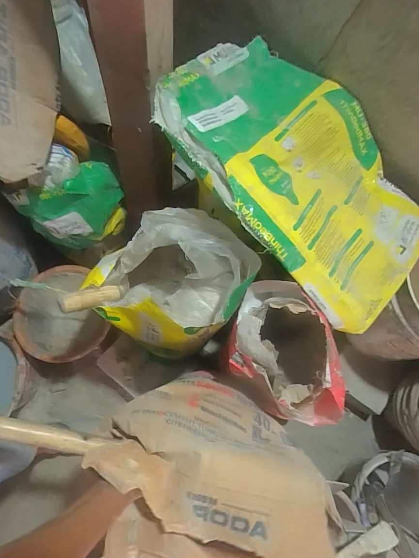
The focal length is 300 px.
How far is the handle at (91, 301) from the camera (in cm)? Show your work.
Edges: (59, 305), (123, 289)
Actual size ≈ 12.1 cm
Apparent size = √((123 − 59)² + (305 − 289)²) = 66 px
Distance = focal length × actual size / apparent size = 300 × 12.1 / 66 = 55.0 cm
